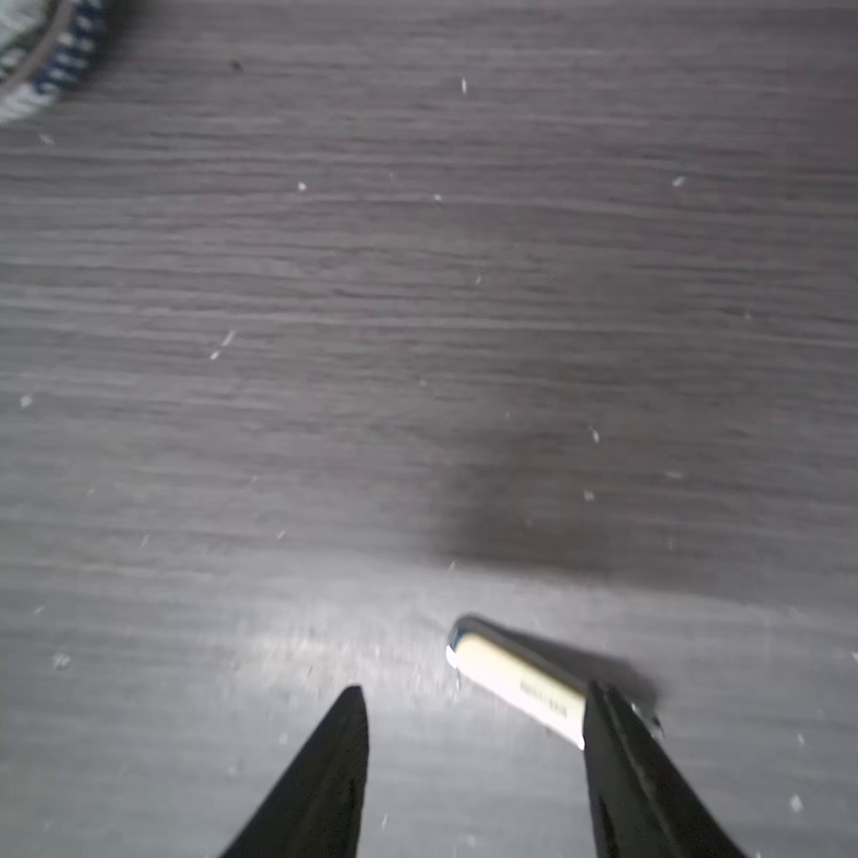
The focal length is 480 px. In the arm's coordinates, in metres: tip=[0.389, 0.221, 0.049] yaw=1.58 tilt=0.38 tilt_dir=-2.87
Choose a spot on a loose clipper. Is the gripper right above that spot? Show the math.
Loose clipper: at (515, 687)
Spot straight below the gripper: (512, 621)
Offset right in the image ≈ 0.001 m
Offset up in the image ≈ -0.015 m
Image right, in the arm's axes = (cos(yaw), sin(yaw)) = (cos(1.58), sin(1.58)) = (-0.009, 1.000)
Image up, in the arm's axes = (-sin(yaw), cos(yaw)) = (-1.000, -0.009)
Move = offset right * image right + offset up * image up = 0.001 * (-0.009, 1.000) + (-0.015) * (-1.000, -0.009) = (0.015, 0.001) m
Goal = tip + move = (0.389, 0.221) + (0.015, 0.001) = (0.404, 0.222) m
Length of the move = sqrt(0.015^2 + 0.001^2) = 0.015 m
Lined up (within 0.02 m)? 0.015 < 0.02, so yes
